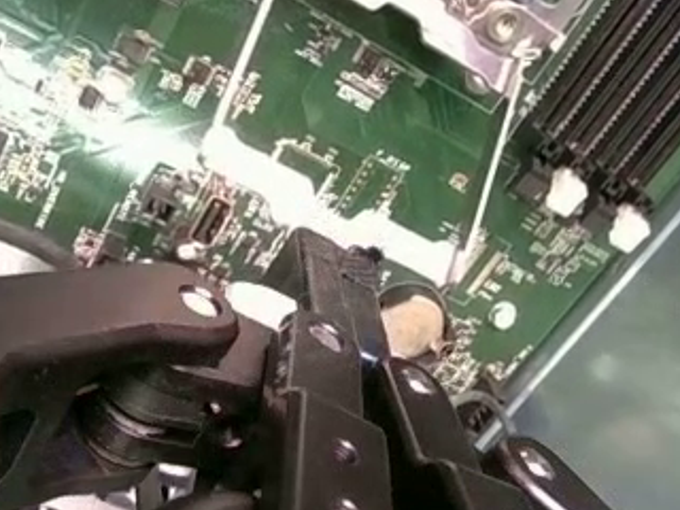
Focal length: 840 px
does the camera sit more than 30 centimetres from the point at (x=451, y=324)
no

Distance of the point at (x=428, y=436) from the lens? Don't use digits.
twelve centimetres

Compare the point at (x=498, y=457) with the point at (x=366, y=275): which one is closer to the camera?
the point at (x=498, y=457)

How far is the point at (x=5, y=396) from me, looking through this camera? Don't use digits.
eight centimetres

